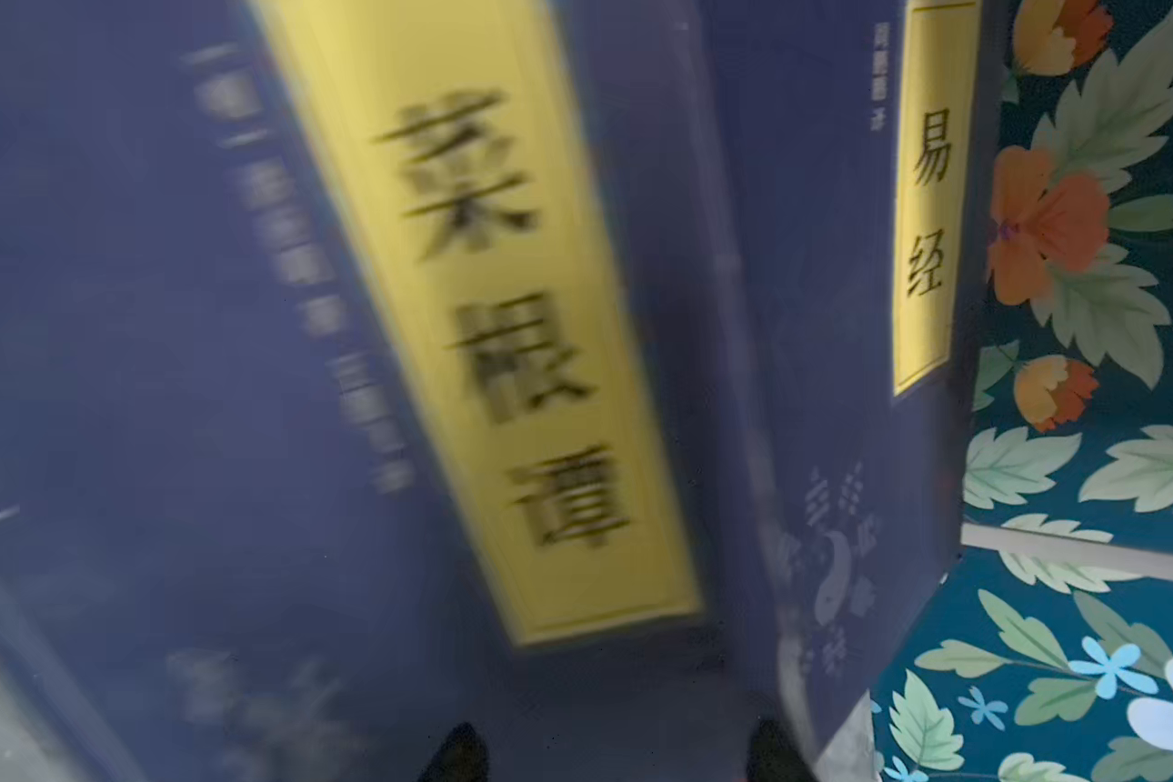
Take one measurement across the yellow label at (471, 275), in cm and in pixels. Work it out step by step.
Physical size ≈ 3.9 cm
Opposite edges: (375, 300), (609, 241)
Size in pixels = √((609 − 375)² + (300 − 241)²) = 241 px
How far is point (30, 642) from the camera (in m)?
0.108
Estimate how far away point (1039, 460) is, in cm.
32.9
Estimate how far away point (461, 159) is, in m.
0.093
